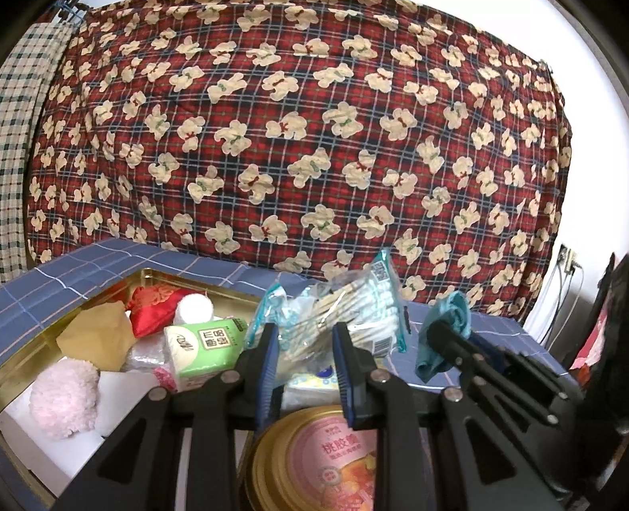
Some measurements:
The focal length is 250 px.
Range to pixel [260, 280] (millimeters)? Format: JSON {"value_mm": 436}
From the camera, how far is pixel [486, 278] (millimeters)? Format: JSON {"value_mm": 524}
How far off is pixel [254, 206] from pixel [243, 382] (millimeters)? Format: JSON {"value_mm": 410}
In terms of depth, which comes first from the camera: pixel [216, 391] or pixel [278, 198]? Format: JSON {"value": "pixel [216, 391]"}
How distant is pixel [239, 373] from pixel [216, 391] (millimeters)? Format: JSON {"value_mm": 13}
